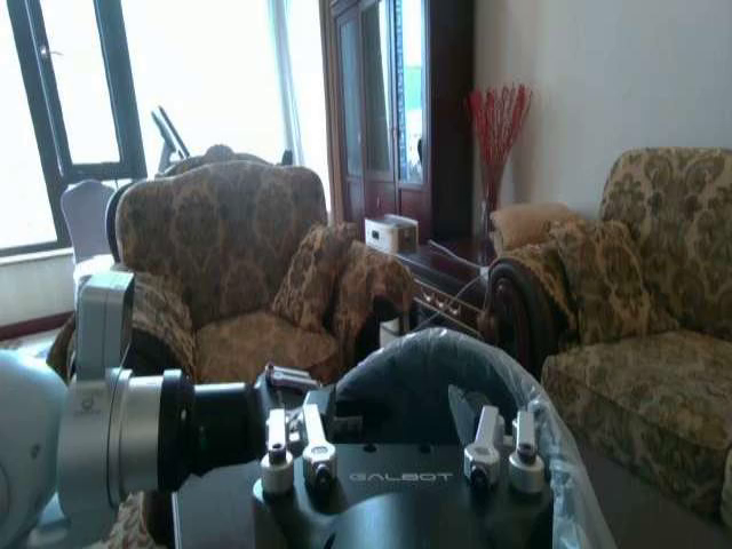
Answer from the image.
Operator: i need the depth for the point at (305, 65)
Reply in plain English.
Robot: Around 13 ft.
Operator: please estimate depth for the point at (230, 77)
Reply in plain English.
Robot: Around 12 ft.
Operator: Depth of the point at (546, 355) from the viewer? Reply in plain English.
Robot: That's 5 ft.
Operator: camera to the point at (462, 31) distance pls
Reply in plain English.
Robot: I'd say 9 ft.
